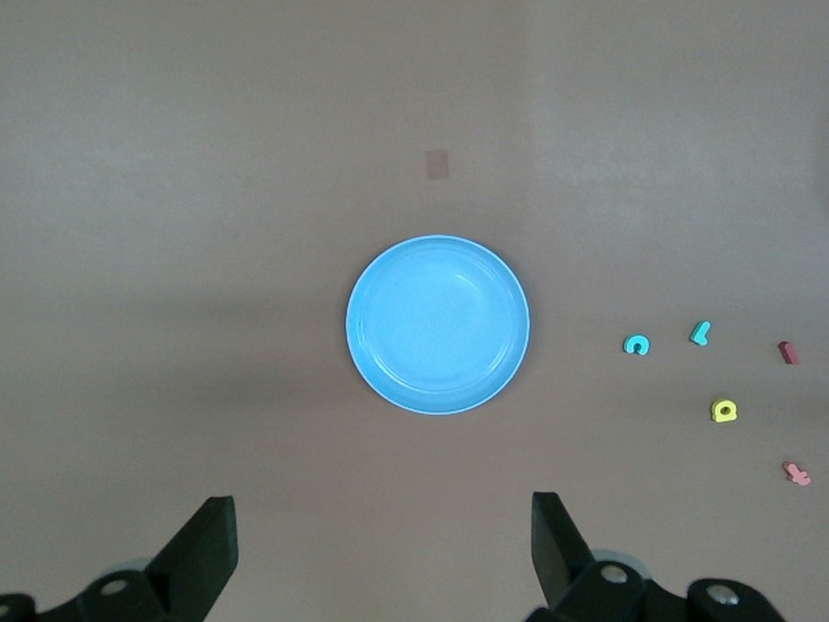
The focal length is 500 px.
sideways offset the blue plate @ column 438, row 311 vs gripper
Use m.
0.032m right, approximately.
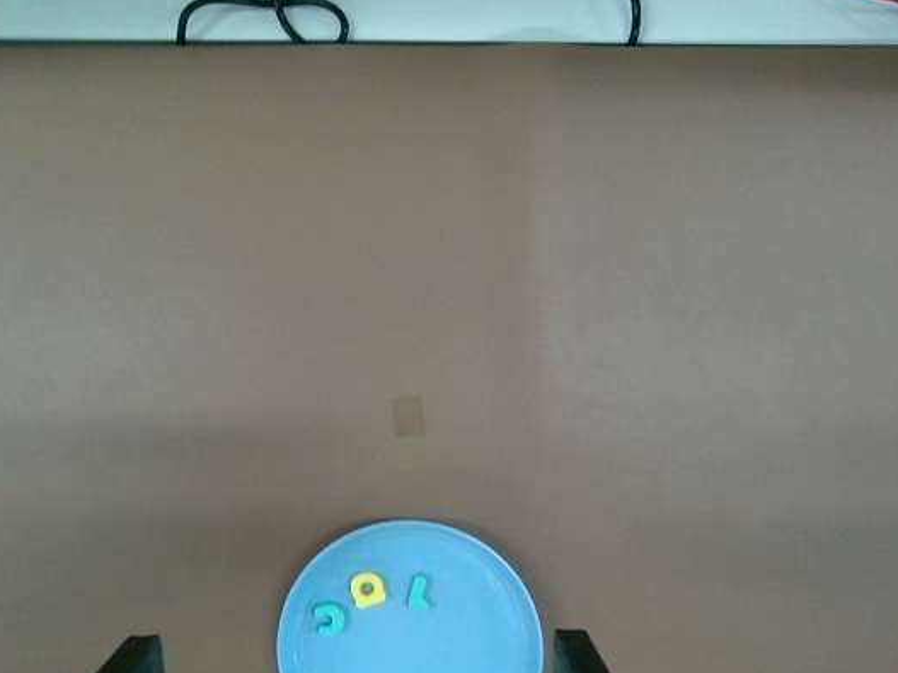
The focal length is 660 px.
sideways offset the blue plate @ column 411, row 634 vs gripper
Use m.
0.015m right, approximately.
